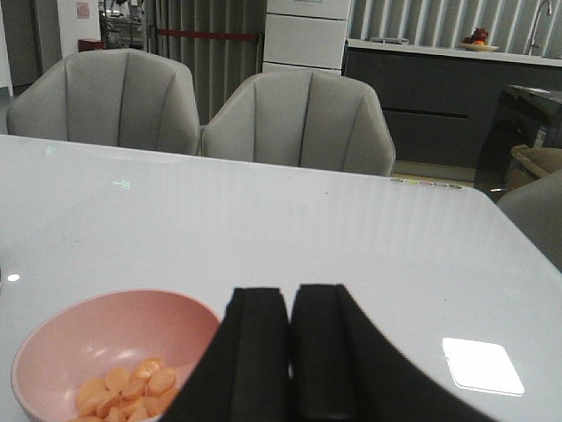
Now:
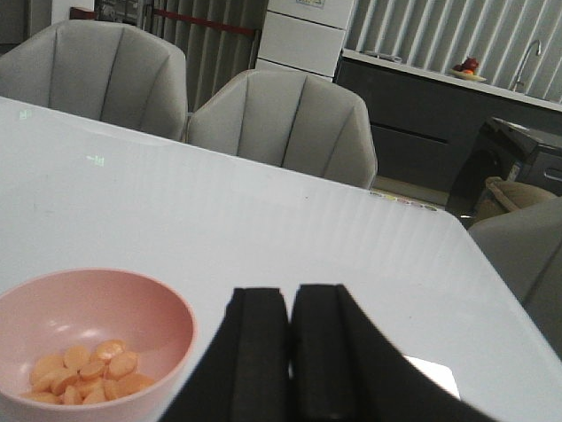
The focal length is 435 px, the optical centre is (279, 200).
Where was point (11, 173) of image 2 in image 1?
[38, 208]
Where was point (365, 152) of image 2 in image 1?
[382, 140]
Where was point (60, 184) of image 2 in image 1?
[85, 213]
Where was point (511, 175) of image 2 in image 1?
[538, 141]
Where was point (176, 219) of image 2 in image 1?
[200, 232]
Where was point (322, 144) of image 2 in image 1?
[337, 137]
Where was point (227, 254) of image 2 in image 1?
[254, 260]
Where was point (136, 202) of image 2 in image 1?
[159, 220]
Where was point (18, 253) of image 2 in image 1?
[52, 285]
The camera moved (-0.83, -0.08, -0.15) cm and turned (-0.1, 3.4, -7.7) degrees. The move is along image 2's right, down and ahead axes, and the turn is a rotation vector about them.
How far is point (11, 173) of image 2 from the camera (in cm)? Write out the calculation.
Match in image 1: (38, 208)
Lens distortion: small
With the camera's turn undone = (38, 208) rotated by (0.1, -3.4, 7.7) degrees = (4, 172)
Parallax in x = 4 - 11 = -7 px, too small to triangulate
Depth ≈ 59.4 cm
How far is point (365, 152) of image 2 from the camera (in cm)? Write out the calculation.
Match in image 1: (382, 140)
Lens distortion: small
With the camera's turn undone = (382, 140) rotated by (0.1, -3.4, 7.7) degrees = (362, 152)
Parallax in x = 362 - 365 = -3 px, too small to triangulate
Depth ≈ 105.0 cm
